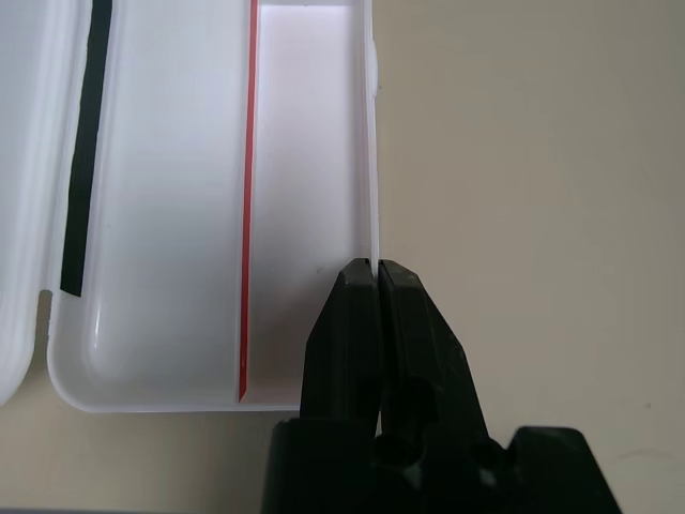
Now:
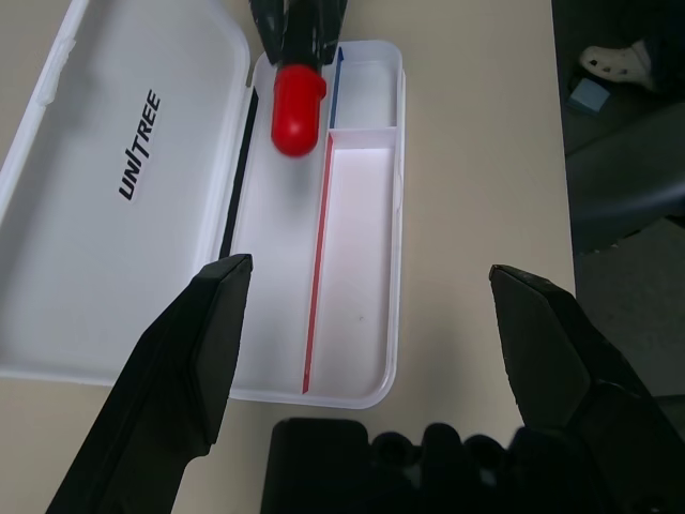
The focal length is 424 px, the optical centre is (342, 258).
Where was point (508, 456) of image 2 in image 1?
on the gripper
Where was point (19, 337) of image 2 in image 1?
out of view
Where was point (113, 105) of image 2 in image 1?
out of view
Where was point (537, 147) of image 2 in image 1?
out of view
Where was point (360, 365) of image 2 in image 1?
hidden
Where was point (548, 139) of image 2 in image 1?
out of view
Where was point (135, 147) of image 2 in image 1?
out of view
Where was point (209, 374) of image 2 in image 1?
on the gripper
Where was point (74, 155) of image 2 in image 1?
out of view
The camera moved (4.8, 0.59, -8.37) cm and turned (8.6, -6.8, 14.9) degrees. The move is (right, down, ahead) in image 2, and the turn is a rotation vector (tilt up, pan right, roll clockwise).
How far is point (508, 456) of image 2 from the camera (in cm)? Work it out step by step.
Same point in image 1: it moves with the camera, so can't triangulate
Depth ≈ 6.2 cm
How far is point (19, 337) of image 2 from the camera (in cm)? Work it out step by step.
Same point in image 1: out of view, so can't triangulate
Depth ≈ 13.4 cm
